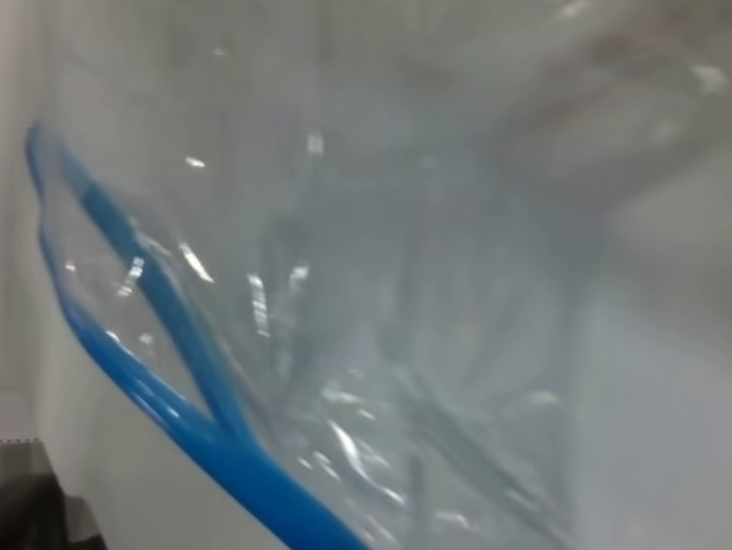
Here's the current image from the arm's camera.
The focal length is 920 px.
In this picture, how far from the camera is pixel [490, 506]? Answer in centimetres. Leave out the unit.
19.3

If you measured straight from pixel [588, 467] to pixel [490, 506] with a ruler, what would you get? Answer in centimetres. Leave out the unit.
3.0

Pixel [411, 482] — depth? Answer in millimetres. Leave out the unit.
220

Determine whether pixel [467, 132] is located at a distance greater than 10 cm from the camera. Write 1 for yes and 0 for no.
1

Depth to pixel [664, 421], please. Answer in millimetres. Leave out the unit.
157

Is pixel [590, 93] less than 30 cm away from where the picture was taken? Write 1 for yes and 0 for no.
1

